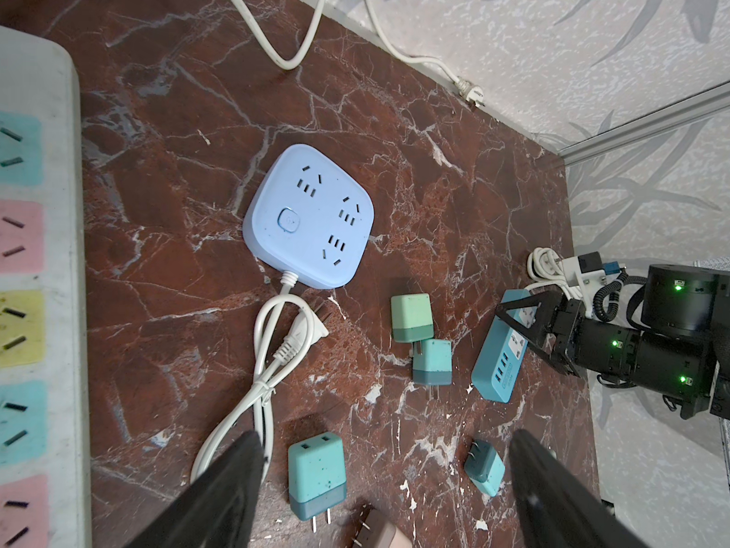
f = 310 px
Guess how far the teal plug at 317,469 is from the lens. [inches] 9.6
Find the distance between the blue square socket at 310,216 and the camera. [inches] 10.2
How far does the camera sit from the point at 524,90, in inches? 19.8
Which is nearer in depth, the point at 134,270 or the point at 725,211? point at 134,270
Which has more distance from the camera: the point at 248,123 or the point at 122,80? point at 248,123
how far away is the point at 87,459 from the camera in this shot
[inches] 7.1
